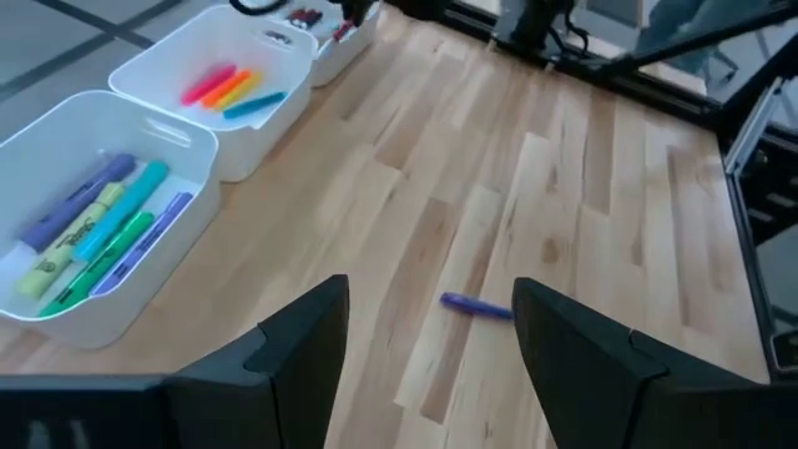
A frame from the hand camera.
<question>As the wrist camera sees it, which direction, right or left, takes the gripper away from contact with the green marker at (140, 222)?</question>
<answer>Right</answer>
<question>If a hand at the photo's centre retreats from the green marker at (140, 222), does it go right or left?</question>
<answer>Right</answer>
